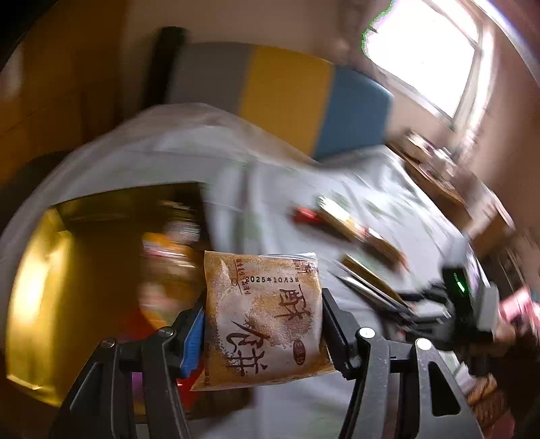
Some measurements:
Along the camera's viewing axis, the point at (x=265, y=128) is 34.7 inches out.
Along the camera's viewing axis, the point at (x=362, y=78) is 28.2 inches out.
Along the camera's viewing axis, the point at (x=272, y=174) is 17.2 inches out.
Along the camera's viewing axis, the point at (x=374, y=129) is 34.1 inches out.
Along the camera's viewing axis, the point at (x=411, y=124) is 41.2 inches out.
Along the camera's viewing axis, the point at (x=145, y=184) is 13.2 inches out.
